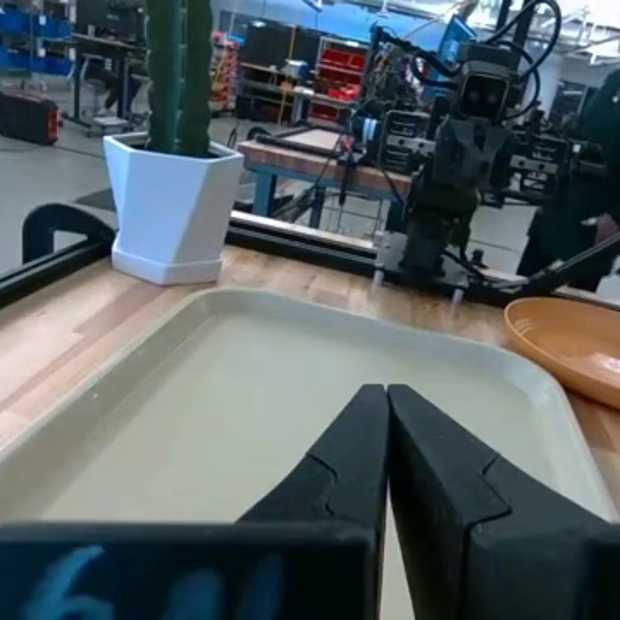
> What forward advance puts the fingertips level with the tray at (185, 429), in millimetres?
Approx. 234mm
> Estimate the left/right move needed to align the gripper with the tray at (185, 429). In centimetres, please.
Left: 11.7cm
